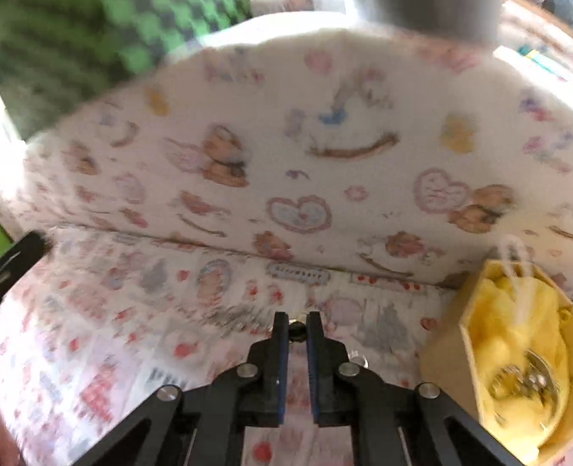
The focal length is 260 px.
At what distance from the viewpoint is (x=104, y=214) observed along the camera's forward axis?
21.1cm

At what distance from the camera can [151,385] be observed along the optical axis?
0.131 metres

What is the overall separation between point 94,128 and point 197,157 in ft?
0.279

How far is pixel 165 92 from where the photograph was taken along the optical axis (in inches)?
3.96

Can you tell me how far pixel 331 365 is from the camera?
0.082 metres

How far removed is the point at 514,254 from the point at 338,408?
0.132 metres

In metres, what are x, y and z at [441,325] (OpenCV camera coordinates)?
(0.088, 0.051, 0.121)

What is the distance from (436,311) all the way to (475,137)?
0.113 m

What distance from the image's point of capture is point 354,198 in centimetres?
12.2

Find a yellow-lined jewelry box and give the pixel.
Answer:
(519,365)

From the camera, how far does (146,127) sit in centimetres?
11.9

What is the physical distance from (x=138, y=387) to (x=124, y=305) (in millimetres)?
69

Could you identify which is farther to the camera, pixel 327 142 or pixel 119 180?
pixel 119 180

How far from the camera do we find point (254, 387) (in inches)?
2.88

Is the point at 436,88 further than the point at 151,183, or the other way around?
the point at 151,183

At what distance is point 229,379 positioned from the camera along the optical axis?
0.241ft

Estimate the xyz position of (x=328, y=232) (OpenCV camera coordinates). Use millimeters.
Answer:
(24, 0, 146)

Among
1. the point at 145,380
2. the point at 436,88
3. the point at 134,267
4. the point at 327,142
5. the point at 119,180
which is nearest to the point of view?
the point at 436,88
